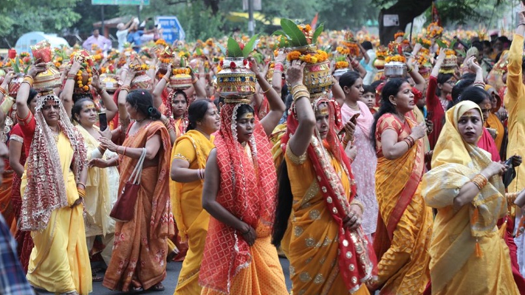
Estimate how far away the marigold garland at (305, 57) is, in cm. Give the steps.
Endpoints: (287, 58), (328, 56)
Physical span ≈ 27.2 cm
Apparent span = √((328 - 287)² + (58 - 56)²) = 41 px
Focal length ≈ 810 px
Distance = focal length × physical span / apparent span = 810 × 27.2 / 41 = 537.4 cm
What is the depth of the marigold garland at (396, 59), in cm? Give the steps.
Endpoints: (385, 58), (406, 58)
Physical span ≈ 23.3 cm
Apparent span = 406 - 385 = 21 px
Distance = focal length × physical span / apparent span = 810 × 23.3 / 21 = 898.7 cm
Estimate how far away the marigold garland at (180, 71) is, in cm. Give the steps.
Endpoints: (171, 71), (190, 70)
Physical span ≈ 20.3 cm
Apparent span = √((190 - 171)² + (71 - 70)²) = 19 px
Distance = focal length × physical span / apparent span = 810 × 20.3 / 19 = 865.4 cm
